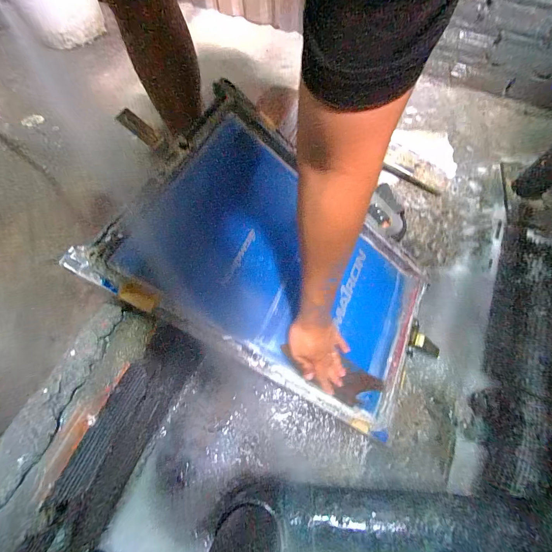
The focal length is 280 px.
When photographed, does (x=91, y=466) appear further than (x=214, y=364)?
No

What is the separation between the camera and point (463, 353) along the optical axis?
0.661 m

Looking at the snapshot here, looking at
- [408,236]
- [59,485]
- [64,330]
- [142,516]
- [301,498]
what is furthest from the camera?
[408,236]

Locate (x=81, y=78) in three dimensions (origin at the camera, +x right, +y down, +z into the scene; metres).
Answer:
(-0.749, -0.761, 1.093)

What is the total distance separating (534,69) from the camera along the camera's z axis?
924 mm

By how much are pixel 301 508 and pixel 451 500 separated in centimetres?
24.2

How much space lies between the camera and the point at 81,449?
34.9 centimetres

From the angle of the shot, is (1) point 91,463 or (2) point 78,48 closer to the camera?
(1) point 91,463

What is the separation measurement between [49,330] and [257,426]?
1.760 ft

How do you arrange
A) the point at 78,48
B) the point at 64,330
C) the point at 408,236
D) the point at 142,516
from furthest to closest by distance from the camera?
the point at 78,48, the point at 408,236, the point at 64,330, the point at 142,516

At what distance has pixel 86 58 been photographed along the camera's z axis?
1105 millimetres

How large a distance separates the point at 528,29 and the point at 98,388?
57.60 inches

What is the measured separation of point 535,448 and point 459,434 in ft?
0.455

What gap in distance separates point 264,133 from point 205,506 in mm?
696

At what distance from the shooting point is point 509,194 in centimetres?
84.5

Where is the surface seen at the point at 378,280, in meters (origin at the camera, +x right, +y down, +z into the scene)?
(0.233, 0.009, 0.648)

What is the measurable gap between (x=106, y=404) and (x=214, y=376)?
263mm

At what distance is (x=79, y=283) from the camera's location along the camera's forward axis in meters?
0.707

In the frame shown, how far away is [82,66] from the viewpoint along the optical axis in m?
1.099

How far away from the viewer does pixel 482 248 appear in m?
0.769

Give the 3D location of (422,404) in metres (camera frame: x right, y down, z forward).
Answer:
(0.314, 0.276, 0.609)

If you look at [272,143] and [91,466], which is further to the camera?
[272,143]

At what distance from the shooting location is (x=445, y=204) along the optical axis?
2.735 ft
